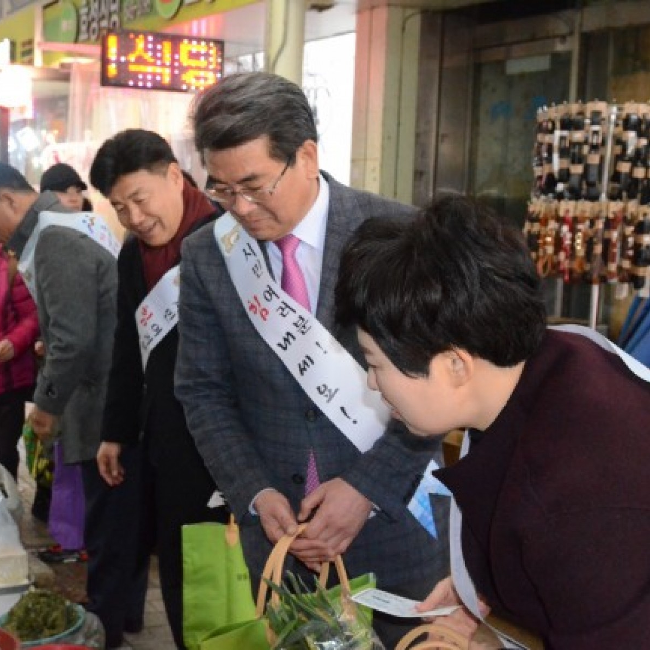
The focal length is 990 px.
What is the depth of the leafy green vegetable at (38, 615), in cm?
305.7
